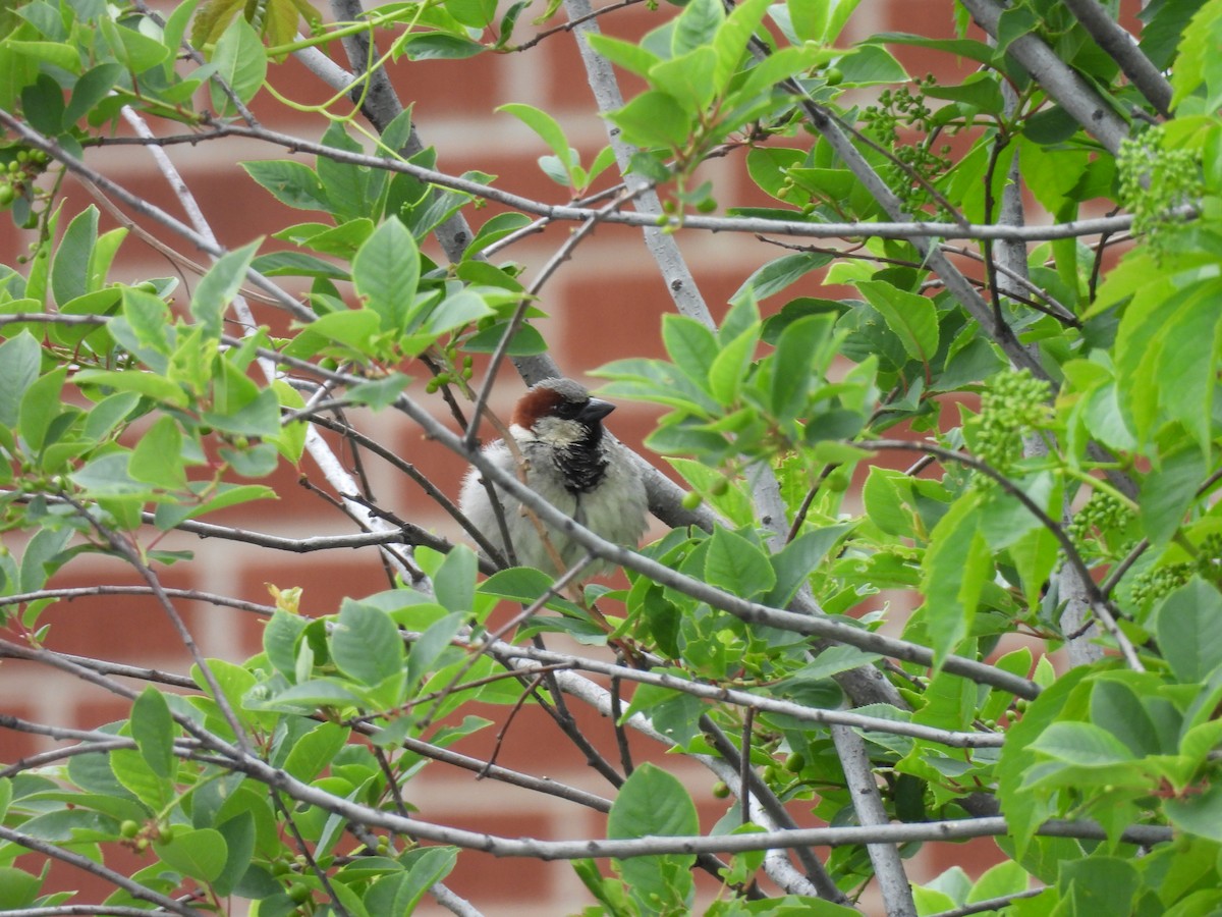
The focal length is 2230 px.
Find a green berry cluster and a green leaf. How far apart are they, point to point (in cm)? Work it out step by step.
Green berry cluster: pixel (908, 154), depth ≈ 103.4 cm
Green leaf: pixel (954, 575), depth ≈ 87.3 cm
Difference across the image ≈ 18.7 cm
Depth difference = 103.4 - 87.3 = 16.1 cm
Straight-line distance = √(difference across the image² + depth difference²) = √(18.7² + 16.1²) = 24.7 cm
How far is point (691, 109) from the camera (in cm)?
89.3
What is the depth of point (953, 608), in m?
0.870
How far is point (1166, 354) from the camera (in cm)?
83.7
